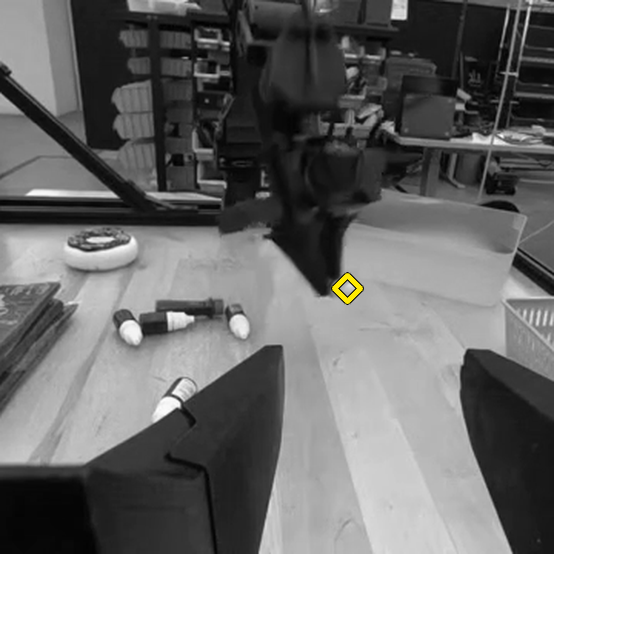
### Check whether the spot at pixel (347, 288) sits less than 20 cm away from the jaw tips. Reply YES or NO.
NO.

